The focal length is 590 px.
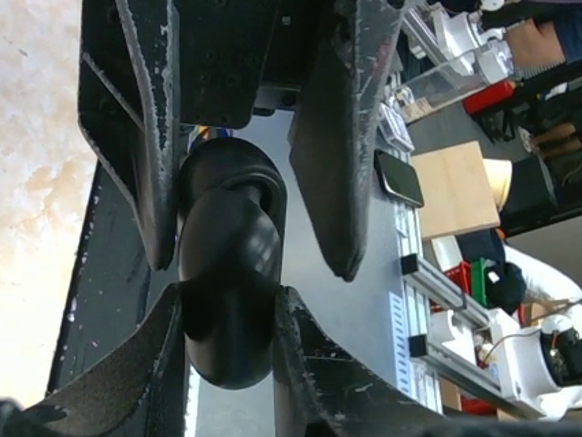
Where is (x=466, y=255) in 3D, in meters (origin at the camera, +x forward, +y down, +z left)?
(3.245, 0.198, -0.921)

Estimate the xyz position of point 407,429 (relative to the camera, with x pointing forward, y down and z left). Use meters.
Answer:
(0.073, 0.025, -0.014)

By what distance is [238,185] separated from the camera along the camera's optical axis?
0.15 m

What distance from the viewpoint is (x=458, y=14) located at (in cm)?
145.8

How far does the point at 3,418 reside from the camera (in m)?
0.03

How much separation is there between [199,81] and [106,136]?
0.120 feet

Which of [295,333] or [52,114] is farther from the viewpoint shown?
[52,114]

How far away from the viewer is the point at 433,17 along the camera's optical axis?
1.43 metres

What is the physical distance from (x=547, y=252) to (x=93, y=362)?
15.146ft

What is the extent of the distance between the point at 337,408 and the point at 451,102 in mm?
1053

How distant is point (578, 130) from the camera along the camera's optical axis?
16.139 feet

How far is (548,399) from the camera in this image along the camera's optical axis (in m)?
1.03

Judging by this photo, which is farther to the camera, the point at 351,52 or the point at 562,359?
the point at 562,359

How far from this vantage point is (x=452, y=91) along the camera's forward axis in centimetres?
106.7

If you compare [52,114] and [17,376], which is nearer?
[17,376]

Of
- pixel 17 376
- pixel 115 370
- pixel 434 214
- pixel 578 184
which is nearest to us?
pixel 115 370

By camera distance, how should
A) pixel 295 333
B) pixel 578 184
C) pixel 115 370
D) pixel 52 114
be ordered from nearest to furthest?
pixel 115 370, pixel 295 333, pixel 52 114, pixel 578 184

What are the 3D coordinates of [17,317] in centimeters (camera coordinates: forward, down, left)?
(36.9, 6.4, 17.8)

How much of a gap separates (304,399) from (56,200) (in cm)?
38.4

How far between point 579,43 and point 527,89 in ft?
13.68

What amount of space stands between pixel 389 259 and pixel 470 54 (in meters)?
0.41

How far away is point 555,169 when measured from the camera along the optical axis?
15.701 feet

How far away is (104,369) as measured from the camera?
92 millimetres
